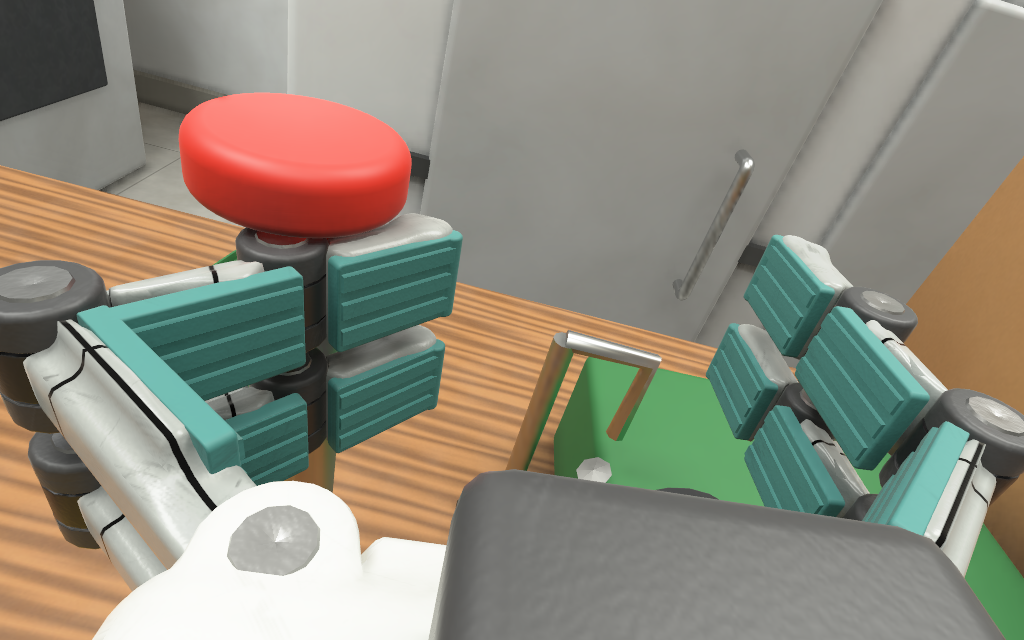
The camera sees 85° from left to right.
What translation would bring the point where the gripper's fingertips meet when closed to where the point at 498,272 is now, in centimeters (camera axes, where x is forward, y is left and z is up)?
(109.6, 3.8, 9.6)

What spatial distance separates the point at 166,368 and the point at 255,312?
0.02m

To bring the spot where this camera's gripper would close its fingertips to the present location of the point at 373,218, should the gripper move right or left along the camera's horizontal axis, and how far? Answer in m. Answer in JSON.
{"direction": "left", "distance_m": 0.032}

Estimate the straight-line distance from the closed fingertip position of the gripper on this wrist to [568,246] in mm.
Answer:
1061

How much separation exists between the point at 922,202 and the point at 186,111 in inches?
117.11

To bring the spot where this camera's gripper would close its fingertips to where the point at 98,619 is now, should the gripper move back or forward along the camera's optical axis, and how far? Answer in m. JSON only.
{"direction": "forward", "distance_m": 0.177}

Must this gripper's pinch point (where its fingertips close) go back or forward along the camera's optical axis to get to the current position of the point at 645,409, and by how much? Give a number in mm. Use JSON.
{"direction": "forward", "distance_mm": 271}

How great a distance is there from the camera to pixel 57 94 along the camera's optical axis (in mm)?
1726

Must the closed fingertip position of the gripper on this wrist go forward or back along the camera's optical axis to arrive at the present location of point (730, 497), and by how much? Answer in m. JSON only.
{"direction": "forward", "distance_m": 0.221}

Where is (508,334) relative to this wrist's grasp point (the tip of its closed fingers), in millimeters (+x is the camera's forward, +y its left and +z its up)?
(490, 12, -26)

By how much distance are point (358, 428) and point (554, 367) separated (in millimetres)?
202

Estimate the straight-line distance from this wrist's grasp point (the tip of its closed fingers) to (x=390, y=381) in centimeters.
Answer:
5.0

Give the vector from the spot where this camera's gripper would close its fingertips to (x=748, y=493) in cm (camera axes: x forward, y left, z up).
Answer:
(22.8, -15.1, -12.6)

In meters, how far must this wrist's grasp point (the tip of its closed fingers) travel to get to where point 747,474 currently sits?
0.31

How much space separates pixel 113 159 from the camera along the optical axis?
205.1 cm

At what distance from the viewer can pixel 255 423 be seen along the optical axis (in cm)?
9.9

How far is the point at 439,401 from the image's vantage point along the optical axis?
0.53m

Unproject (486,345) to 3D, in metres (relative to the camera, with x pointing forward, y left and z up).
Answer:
(0.614, 0.028, -0.028)

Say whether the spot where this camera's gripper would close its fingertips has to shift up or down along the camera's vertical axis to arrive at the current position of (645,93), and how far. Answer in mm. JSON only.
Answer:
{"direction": "up", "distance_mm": 396}

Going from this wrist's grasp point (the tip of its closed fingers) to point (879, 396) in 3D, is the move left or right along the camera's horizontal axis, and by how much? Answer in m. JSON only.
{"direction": "right", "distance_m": 0.057}
